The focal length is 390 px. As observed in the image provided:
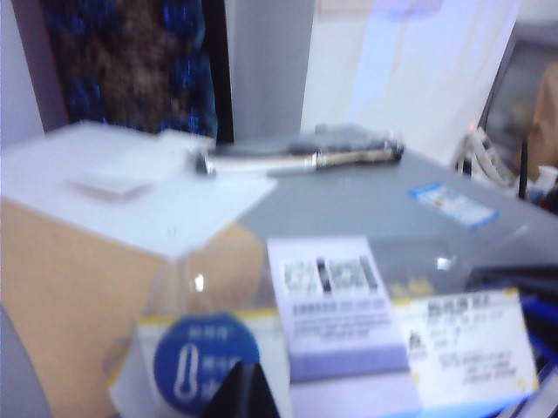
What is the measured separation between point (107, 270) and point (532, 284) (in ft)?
0.712

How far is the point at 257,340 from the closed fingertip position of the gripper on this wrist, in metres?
0.023

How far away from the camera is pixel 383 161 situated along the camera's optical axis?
401mm

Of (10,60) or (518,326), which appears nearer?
(518,326)

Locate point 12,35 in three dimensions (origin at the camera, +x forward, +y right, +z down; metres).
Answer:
(0.476, -0.331, -0.211)

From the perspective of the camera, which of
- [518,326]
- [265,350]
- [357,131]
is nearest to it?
[265,350]

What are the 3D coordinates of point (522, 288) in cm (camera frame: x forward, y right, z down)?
(16.4, 9.7, 3.2)

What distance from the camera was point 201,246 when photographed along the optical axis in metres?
0.259

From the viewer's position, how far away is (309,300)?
0.431 feet

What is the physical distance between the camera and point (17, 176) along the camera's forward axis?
1.006ft

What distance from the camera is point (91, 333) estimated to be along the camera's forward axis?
0.195m

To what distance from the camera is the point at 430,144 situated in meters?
0.889

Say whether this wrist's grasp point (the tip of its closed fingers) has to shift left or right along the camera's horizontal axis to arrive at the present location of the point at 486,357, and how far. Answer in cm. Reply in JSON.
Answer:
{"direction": "right", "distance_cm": 7.6}

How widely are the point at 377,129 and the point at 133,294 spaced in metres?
0.606

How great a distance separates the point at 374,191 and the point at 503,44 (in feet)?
2.443

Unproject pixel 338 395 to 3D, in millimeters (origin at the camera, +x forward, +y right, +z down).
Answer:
(115, 15, 54)

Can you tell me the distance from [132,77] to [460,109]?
0.716 m

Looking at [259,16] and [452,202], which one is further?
[259,16]

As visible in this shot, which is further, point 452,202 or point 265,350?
point 452,202

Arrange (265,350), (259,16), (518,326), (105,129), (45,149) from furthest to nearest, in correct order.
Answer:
(259,16) → (105,129) → (45,149) → (518,326) → (265,350)

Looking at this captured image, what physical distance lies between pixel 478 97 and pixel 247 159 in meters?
0.766

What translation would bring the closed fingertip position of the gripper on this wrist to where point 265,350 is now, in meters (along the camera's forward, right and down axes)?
(0.022, 0.003, 0.004)

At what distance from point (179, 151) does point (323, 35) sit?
29.6 centimetres

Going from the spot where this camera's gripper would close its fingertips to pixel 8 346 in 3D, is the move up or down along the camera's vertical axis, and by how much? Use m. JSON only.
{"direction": "down", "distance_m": 0.025}

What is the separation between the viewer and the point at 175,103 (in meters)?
0.506

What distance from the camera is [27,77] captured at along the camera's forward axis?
50.6 cm

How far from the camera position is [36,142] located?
0.363m
